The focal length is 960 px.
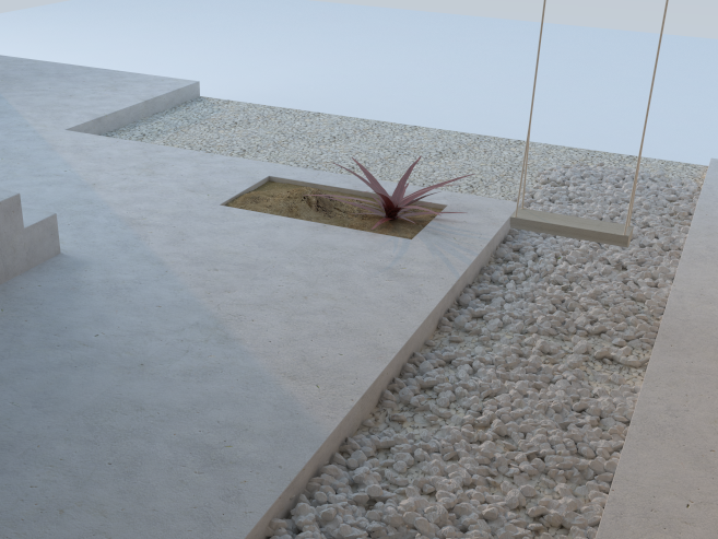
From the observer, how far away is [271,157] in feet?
19.8

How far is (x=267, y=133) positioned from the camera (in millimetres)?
6530

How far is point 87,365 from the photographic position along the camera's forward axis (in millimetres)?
3273

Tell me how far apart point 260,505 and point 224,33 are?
11.9 meters

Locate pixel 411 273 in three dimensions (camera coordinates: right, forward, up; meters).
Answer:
(0.22, 4.13, -0.02)

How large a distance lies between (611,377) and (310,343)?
3.65ft

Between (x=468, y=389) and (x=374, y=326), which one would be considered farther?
(x=374, y=326)

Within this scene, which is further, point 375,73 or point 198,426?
point 375,73

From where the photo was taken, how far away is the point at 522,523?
273 cm

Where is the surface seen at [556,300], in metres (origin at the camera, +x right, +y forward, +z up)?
(0.84, 4.12, -0.13)

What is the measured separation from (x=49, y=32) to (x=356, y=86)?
4.98 meters

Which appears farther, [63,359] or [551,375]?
[551,375]

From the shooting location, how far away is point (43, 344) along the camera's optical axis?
3.40 meters

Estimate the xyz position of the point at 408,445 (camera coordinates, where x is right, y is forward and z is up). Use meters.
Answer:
(0.16, 3.03, -0.56)

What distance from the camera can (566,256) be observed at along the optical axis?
4599 millimetres

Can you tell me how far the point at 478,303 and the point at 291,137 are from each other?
2.78m

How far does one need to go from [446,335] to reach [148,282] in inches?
48.5

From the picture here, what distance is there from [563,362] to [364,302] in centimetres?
81

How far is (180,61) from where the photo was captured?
1185cm

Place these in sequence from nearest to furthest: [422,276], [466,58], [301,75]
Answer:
[422,276] → [301,75] → [466,58]

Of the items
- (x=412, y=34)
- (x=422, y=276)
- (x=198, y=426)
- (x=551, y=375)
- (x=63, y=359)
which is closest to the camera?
(x=198, y=426)

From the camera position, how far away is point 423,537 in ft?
8.48

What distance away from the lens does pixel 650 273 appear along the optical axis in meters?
4.45
